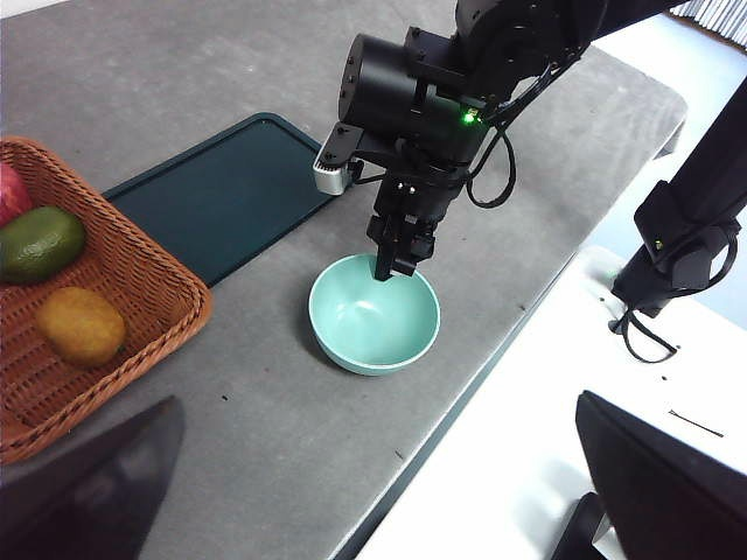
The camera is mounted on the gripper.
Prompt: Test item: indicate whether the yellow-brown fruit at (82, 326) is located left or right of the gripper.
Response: left

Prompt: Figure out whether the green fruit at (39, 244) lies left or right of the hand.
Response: left

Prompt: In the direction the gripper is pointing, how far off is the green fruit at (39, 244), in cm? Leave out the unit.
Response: 33.1

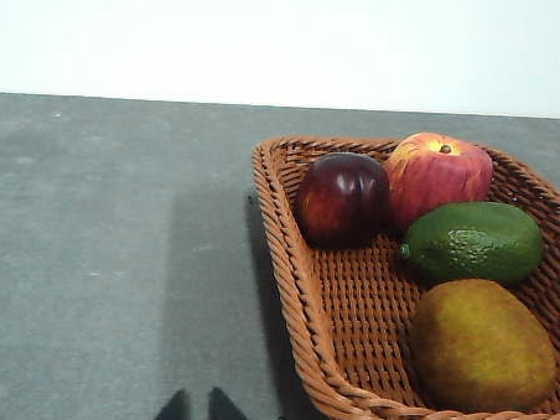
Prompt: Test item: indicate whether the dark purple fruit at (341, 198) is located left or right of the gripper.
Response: right

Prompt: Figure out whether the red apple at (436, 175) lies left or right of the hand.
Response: right

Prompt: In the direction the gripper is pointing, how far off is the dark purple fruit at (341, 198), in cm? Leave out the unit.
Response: 25.2

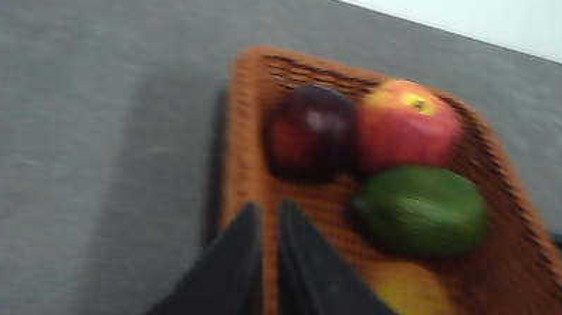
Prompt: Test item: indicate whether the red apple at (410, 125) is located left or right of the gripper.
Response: right

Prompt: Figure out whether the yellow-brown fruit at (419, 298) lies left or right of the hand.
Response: right

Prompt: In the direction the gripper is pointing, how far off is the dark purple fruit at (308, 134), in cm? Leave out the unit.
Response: 26.0

